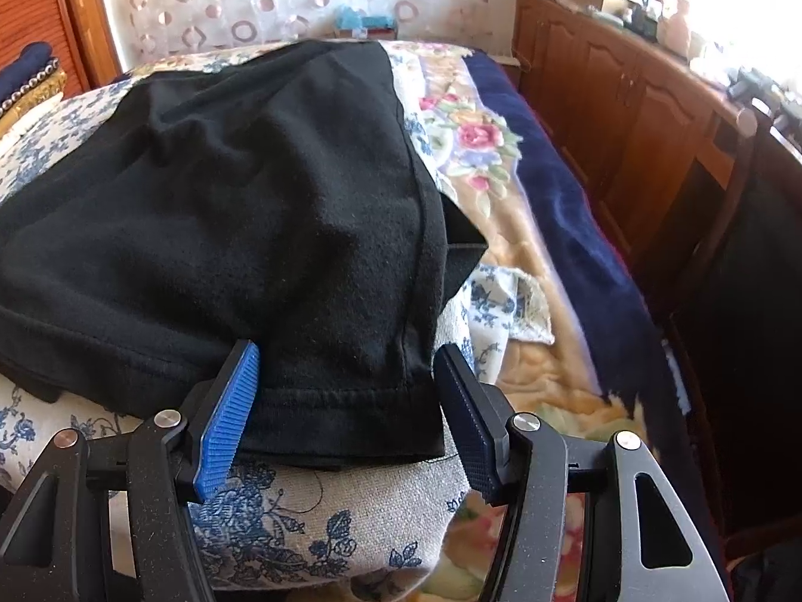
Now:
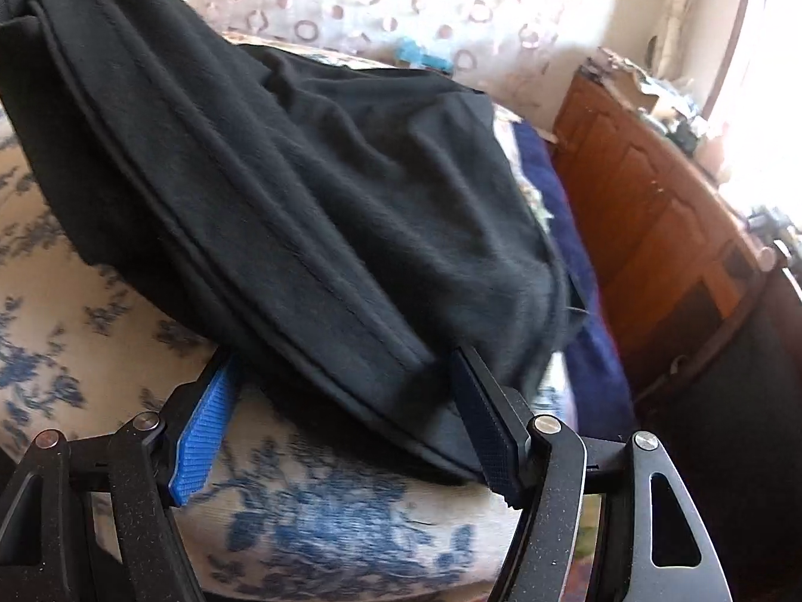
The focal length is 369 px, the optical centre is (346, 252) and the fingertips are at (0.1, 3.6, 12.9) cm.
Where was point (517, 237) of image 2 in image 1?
[379, 185]
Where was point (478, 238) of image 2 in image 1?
[310, 204]
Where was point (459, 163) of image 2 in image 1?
[317, 126]
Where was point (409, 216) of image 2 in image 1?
[246, 208]
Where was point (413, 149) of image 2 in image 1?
[263, 130]
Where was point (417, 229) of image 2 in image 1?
[251, 220]
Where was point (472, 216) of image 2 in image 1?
[309, 181]
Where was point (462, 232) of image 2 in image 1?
[294, 203]
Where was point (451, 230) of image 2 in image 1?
[283, 206]
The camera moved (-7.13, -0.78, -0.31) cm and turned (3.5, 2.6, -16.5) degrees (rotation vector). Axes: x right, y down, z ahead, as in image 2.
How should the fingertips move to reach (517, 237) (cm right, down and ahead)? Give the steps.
In image 1: (379, 185)
Lens distortion: too large to triangulate
Depth ~ 16.3 cm
Right of the camera ~ 8.2 cm
Down from the camera ~ -0.7 cm
Offset = (right, down, depth) - fingertips = (8.2, -0.7, 16.3) - (0.1, 3.6, 12.9) = (8.1, -4.3, 3.4) cm
Is that point where the fingertips would close? no
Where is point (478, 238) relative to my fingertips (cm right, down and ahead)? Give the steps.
In image 1: (310, 204)
Lens distortion: small
Without the rotation = (310, 204) rotated by (-3.5, -2.6, 16.5) degrees = (305, 216)
Shift in x = 305 - 478 = -173 px
Pixels from centre = 305 - 346 = -41 px
Depth = (focal length * move right - pixels from centre * move ahead) / shift = (369 * (-7.13) - (-41) * (-0.31)) / (-173) = (-2630.97 - 12.71) / (-173) = -2643.68 / (-173) = 15.3 cm
Right of the camera ~ 5.8 cm
Down from the camera ~ -0.6 cm
Offset = (right, down, depth) - fingertips = (5.8, -0.6, 15.3) - (0.1, 3.6, 12.9) = (5.7, -4.2, 2.4) cm
Is that point where the fingertips would close? no
